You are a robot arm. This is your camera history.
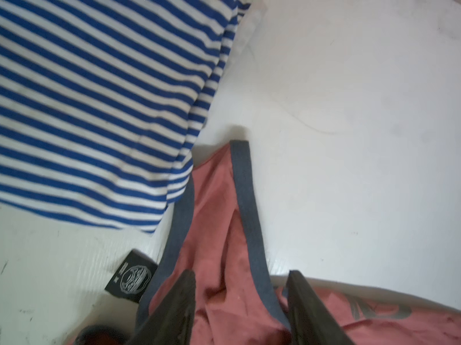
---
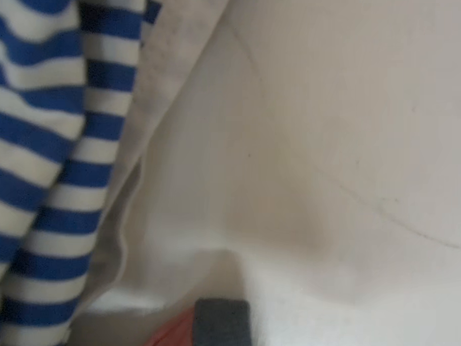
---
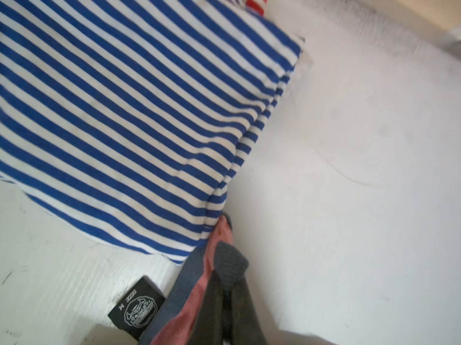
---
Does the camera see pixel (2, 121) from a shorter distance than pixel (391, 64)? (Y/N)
Y
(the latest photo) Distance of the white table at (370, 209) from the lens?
190 millimeters
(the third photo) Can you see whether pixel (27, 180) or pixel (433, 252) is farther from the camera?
pixel (433, 252)
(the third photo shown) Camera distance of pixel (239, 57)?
141 millimeters
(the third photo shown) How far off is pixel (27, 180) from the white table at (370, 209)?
268 millimeters
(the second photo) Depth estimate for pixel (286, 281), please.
113 millimeters
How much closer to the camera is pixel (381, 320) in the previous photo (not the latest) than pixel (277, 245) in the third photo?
72 millimeters
